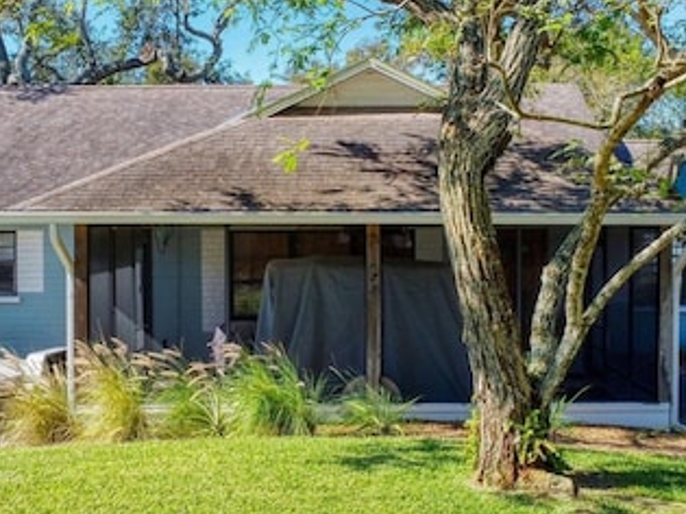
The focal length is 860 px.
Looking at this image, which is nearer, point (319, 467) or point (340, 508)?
point (340, 508)

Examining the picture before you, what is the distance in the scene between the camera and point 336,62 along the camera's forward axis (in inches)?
279

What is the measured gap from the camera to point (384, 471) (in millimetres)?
7966

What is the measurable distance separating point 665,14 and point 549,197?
3.37 metres

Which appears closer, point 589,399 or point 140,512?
point 140,512

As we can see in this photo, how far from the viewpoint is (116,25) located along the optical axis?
29.1m

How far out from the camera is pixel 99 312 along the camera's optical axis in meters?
11.6

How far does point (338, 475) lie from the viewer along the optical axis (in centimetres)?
778

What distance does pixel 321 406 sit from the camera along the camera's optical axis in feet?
32.9

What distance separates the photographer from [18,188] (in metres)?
14.5

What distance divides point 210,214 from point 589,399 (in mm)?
5319

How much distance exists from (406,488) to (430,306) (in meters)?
3.89

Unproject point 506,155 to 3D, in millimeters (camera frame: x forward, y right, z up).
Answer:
(11652, 2180, 1368)

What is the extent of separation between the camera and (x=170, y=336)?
42.9 feet

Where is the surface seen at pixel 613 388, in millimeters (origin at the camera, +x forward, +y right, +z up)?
(11855, 3612, -1762)

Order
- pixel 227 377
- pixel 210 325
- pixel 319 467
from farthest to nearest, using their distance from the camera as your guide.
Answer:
pixel 210 325
pixel 227 377
pixel 319 467

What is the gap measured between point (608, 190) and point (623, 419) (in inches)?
173

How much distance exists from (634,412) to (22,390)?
7327 millimetres

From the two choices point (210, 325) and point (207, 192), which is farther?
point (210, 325)

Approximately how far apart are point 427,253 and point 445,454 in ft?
14.4

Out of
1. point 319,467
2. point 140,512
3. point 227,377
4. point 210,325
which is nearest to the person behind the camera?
point 140,512

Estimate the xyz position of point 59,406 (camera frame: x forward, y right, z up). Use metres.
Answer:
(10.05, -3.36, -1.76)

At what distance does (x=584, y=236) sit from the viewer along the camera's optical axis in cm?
738
